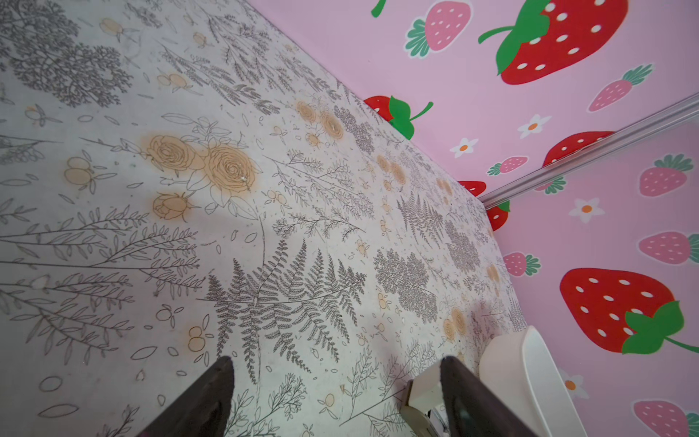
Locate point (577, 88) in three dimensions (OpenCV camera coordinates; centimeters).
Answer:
(47.7, -26.2, 48.9)

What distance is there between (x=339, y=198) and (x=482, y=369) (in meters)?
0.307

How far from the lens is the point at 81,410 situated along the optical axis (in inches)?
4.26

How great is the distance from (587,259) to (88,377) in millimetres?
873

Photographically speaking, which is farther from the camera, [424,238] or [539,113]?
[539,113]

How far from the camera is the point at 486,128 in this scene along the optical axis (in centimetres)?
55.5

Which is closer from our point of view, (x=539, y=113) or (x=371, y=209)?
(x=371, y=209)

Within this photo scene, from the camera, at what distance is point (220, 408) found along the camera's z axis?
0.271 feet

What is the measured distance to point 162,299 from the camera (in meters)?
0.142

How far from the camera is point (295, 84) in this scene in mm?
309

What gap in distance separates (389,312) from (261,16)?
376 mm

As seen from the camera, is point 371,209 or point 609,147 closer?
point 371,209

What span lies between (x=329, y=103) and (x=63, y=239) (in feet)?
1.014

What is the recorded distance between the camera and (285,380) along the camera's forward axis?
0.563 ft

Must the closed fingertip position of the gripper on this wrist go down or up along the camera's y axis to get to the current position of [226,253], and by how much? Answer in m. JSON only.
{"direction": "up", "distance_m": 0.034}

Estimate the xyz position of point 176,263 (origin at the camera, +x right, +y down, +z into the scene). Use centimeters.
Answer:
(-10.2, 2.0, 15.3)

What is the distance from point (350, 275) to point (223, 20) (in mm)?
288

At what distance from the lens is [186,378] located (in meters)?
0.136

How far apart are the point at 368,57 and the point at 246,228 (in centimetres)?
36.1

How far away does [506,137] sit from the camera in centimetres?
58.6

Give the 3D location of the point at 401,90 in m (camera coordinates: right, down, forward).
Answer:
(0.116, -0.242, 0.459)

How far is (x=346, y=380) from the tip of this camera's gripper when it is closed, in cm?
13.0

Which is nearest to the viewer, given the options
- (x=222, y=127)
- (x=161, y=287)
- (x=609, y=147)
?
(x=161, y=287)

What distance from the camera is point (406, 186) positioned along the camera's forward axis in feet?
1.385

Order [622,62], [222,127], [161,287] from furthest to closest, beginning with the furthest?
1. [622,62]
2. [222,127]
3. [161,287]

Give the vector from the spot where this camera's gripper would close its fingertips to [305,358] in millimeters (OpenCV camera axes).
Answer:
(-26, 42, 93)

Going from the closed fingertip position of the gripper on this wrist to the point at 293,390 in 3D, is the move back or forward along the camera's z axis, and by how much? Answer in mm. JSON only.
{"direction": "forward", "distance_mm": 80}
